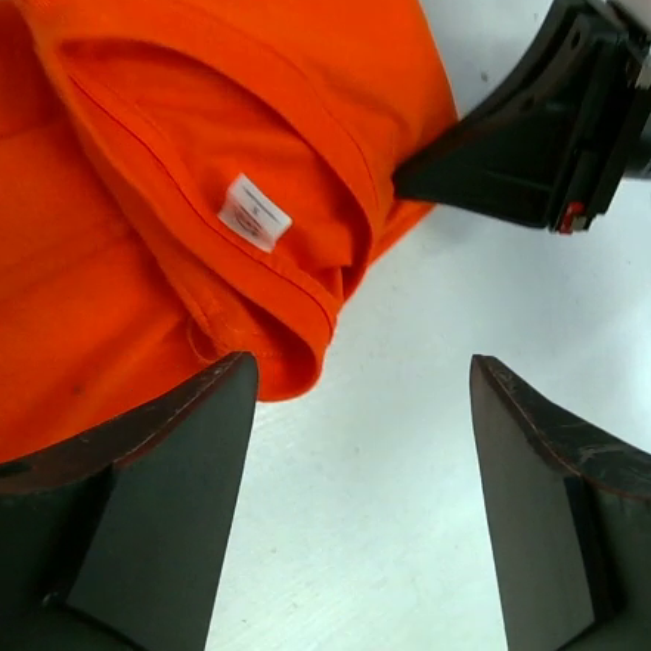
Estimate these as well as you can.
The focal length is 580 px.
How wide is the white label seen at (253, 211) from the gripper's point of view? Approximately 2.6 centimetres.
